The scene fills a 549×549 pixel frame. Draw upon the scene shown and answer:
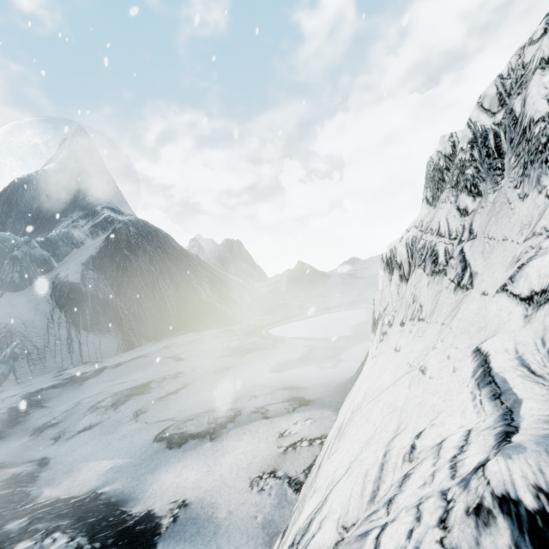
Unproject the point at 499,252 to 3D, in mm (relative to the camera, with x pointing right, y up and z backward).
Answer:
(1748, 170, -2131)

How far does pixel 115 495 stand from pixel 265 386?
3337 mm

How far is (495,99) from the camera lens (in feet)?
9.25

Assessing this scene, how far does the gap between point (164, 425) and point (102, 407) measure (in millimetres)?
2587

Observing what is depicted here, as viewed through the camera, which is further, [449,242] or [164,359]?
[164,359]

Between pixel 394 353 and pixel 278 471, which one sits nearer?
pixel 394 353

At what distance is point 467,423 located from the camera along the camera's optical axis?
1331 millimetres

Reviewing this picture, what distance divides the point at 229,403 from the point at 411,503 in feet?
16.2

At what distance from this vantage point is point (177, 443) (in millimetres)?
4379

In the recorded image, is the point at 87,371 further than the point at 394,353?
Yes

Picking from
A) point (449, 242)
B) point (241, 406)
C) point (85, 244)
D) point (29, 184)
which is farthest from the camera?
point (29, 184)

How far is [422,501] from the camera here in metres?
1.07

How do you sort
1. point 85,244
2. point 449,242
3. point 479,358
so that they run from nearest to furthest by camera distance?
point 479,358 → point 449,242 → point 85,244

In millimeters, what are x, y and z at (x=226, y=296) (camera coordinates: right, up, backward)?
(-4044, -1825, -22906)

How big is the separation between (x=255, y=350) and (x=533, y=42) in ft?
30.1

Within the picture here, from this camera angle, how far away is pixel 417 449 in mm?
1393

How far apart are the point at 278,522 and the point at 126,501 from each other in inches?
82.9

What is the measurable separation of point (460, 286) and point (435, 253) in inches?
19.0

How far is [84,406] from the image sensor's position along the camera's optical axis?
732cm

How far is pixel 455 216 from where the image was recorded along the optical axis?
8.96 ft

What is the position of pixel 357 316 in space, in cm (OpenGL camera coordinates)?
(407, -204, -1349)

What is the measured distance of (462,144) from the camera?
2887mm

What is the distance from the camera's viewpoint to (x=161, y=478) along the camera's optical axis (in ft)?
12.1
